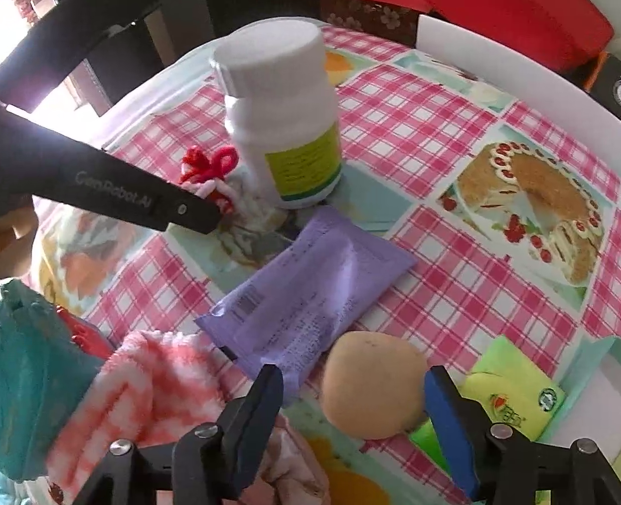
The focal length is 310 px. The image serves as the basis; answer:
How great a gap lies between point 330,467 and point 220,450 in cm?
7.1

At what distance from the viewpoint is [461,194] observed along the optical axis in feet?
0.56

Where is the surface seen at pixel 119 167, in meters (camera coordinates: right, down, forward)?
(-0.078, -0.036, 0.105)

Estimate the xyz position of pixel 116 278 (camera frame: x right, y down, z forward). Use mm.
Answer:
(-134, 13, 181)

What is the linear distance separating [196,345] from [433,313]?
0.388ft

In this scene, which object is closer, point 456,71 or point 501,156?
point 501,156

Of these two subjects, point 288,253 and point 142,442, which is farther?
point 288,253

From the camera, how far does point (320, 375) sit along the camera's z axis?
0.13 meters

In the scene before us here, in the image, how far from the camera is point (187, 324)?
0.514 ft

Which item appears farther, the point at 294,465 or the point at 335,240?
the point at 335,240

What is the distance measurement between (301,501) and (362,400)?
50 mm

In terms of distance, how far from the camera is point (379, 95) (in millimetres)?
226

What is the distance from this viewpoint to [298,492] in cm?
9.3

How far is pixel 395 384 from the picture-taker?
11.4 centimetres

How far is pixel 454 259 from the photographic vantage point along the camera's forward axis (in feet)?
0.50

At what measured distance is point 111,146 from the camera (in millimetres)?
246

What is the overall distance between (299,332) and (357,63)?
0.25 metres
